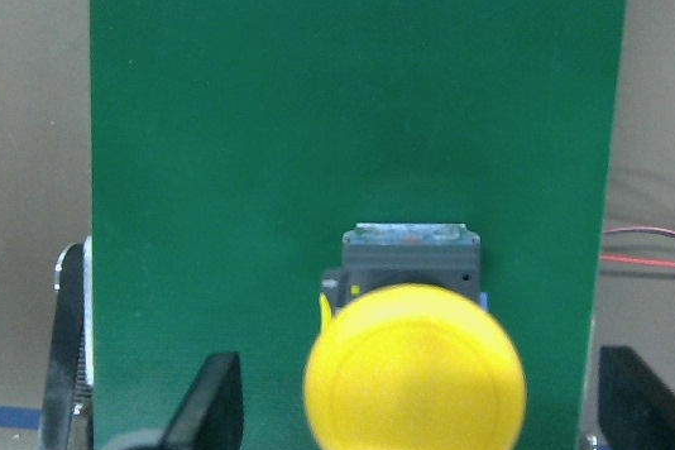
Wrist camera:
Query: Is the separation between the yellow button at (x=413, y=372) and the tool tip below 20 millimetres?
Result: nope
